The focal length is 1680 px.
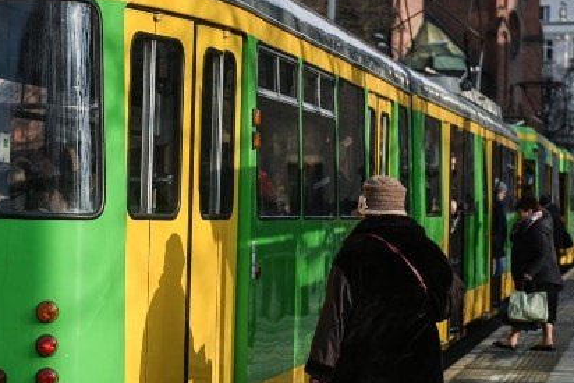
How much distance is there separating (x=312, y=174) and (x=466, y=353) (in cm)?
940

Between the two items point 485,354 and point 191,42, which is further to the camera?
point 485,354

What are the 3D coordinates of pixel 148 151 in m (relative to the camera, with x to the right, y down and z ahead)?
(-0.64, -0.19, 7.82)

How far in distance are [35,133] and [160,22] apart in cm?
97

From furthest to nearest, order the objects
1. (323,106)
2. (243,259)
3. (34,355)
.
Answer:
(323,106) → (243,259) → (34,355)

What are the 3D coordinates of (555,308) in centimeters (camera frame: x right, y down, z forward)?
(304, 133, 1918)

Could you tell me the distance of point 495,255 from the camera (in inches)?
944

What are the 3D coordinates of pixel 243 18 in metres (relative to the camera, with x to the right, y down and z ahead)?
(-0.23, -0.90, 8.81)

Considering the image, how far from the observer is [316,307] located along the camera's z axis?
1091cm

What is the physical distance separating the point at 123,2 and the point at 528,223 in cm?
1127

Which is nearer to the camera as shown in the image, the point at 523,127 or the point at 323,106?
the point at 323,106

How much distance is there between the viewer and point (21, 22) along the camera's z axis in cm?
737

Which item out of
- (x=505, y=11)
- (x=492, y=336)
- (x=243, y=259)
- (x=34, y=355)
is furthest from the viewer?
(x=505, y=11)

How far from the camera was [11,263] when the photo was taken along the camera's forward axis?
7231mm

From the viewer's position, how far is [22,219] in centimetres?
726

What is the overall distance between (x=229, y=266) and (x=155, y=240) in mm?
961

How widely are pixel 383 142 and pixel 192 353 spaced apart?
18.6 ft

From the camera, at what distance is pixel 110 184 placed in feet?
24.6

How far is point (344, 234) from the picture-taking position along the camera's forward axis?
11.8 metres

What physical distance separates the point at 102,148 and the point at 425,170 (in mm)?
9668

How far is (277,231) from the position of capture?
9687 mm

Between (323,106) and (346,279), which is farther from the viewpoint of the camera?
(323,106)

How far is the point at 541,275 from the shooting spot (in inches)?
720
